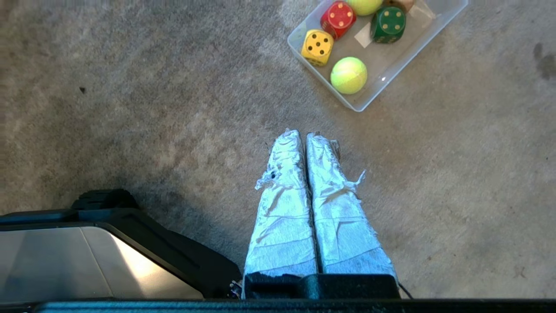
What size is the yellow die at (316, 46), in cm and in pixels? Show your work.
Physical size ≈ 5.9 cm
Opposite edges: (311, 64), (322, 31)
Size in pixels = sqrt((322 - 311)^2 + (64 - 31)^2) = 35 px
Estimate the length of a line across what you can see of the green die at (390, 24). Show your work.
Physical size ≈ 5.7 cm
Opposite edges: (371, 24), (405, 24)
Size in pixels = 405 - 371 = 34 px
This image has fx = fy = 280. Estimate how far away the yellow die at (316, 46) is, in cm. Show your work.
Depth = focal length * physical size / size in pixels = 280 * 5.9 / 35 = 47.2 cm
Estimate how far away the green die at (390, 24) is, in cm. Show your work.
Depth = focal length * physical size / size in pixels = 280 * 5.7 / 34 = 46.9 cm
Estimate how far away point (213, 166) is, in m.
0.565
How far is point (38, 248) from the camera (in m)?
0.323
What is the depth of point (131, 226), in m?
0.351
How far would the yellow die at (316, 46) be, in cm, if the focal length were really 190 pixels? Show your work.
Depth = focal length * physical size / size in pixels = 190 * 5.9 / 35 = 32.0 cm
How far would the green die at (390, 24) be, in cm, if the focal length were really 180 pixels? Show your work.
Depth = focal length * physical size / size in pixels = 180 * 5.7 / 34 = 30.2 cm
